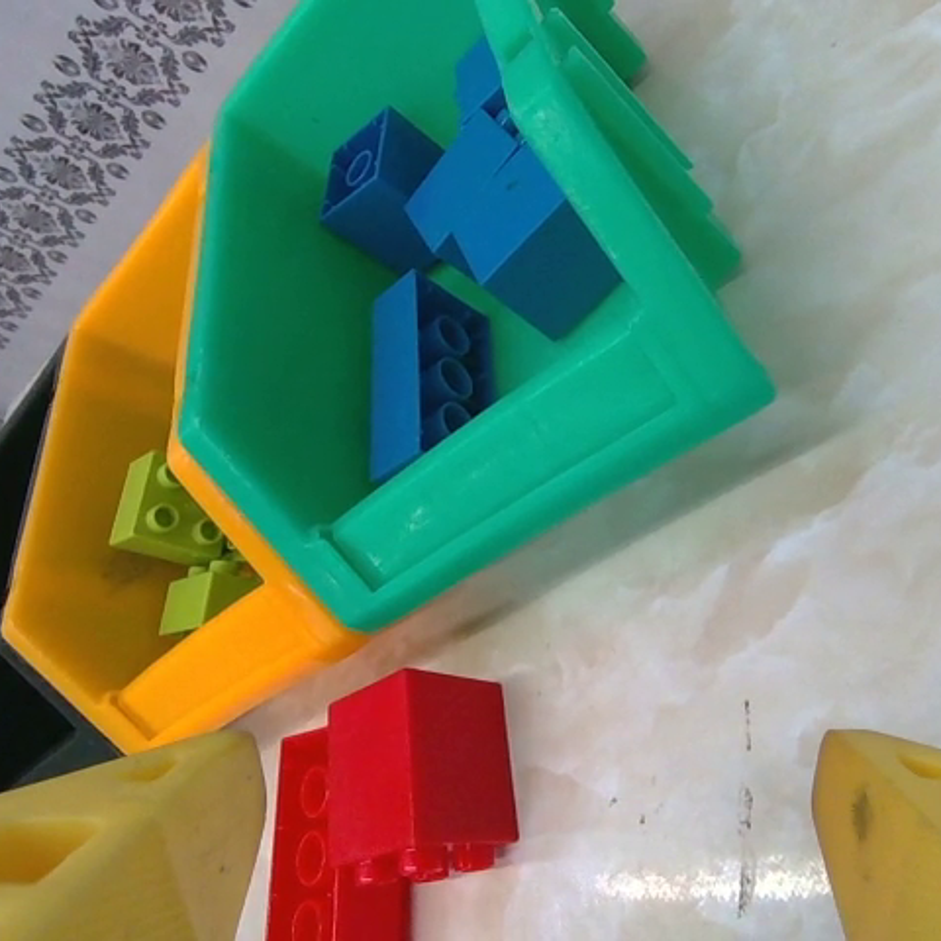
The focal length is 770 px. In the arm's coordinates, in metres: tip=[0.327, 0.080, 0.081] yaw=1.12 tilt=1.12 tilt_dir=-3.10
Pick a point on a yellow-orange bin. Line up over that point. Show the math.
Yellow-orange bin: pixel (85, 598)
Where the gripper would land: (808, 797)
Gap right in the image ≈ -0.217 m
Gap up in the image ≈ 0.072 m
Image right, in the arm's axes = (cos(yaw), sin(yaw)) = (cos(1.12), sin(1.12)) = (0.436, 0.900)
Image up, in the arm's axes = (-sin(yaw), cos(yaw)) = (-0.900, 0.436)
Move = gap right · image right + gap up · image up = -0.217 · (0.436, 0.900) + 0.072 · (-0.900, 0.436) = (-0.159, -0.164) m
Goal = tip + move = (0.327, 0.080) + (-0.159, -0.164) = (0.168, -0.084) m
Length of the move = √((-0.159)² + (-0.164)²) = 0.228 m
Lined up before moving (within 0.02 m)? 0.228 ≥ 0.02, so no
